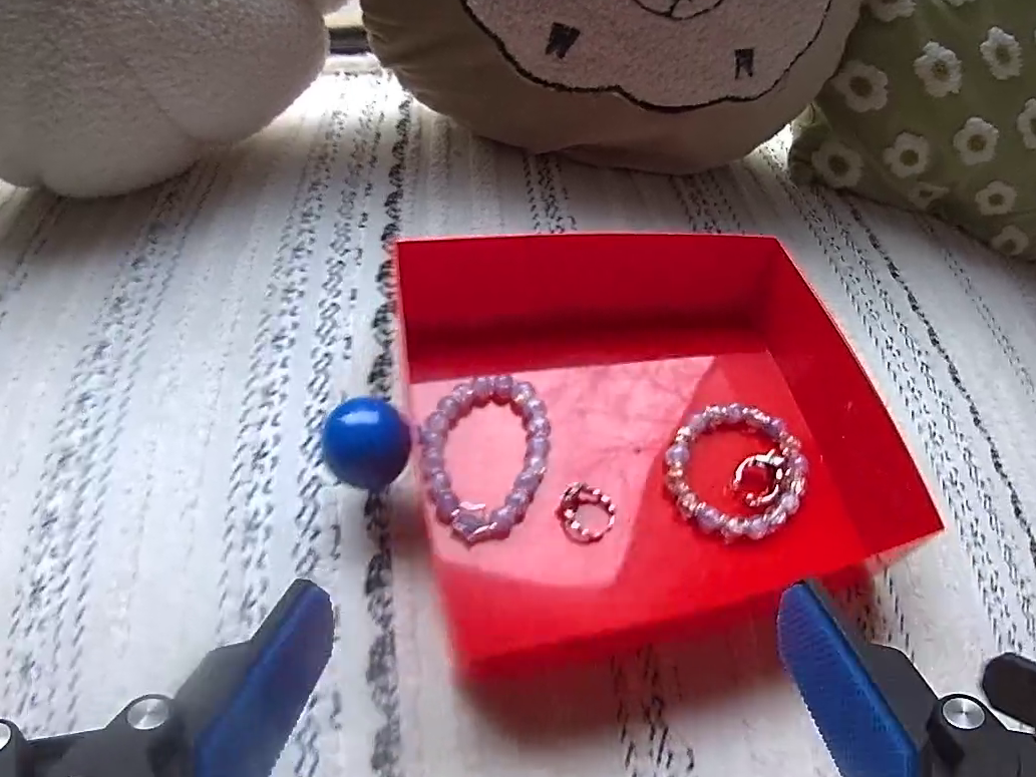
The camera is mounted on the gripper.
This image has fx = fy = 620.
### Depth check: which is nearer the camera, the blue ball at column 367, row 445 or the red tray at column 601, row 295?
The blue ball.

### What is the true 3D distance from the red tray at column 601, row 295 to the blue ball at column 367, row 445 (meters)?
0.148 m.

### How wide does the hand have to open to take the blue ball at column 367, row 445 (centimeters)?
3.3 cm.

